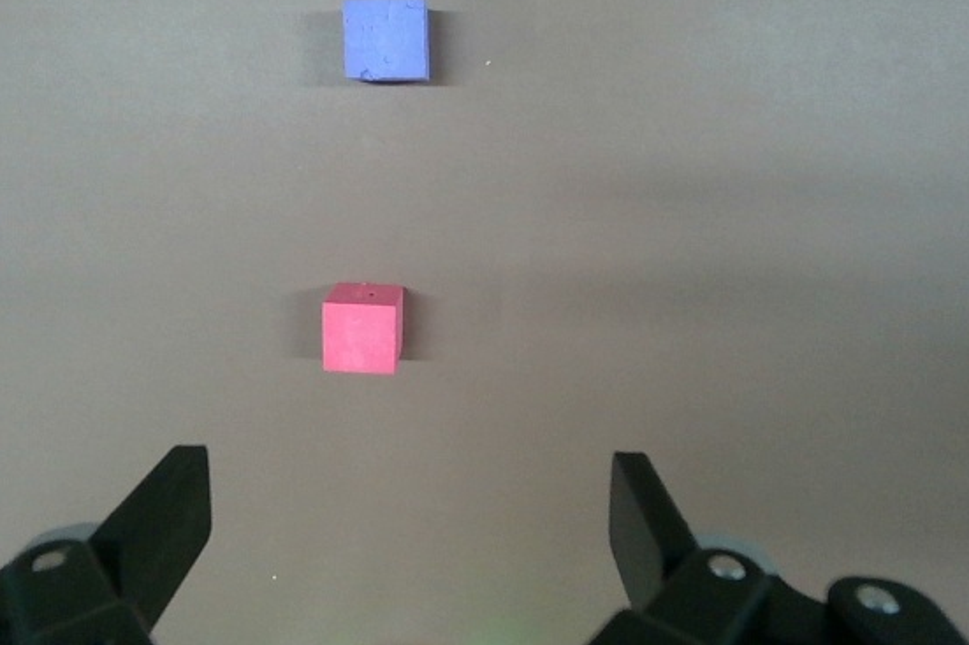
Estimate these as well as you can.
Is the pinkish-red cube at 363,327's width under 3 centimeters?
No
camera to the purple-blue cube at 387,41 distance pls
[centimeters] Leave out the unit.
51.2
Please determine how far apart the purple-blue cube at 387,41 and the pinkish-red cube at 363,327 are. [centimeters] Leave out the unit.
22.6
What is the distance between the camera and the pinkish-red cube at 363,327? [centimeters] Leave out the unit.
55.4
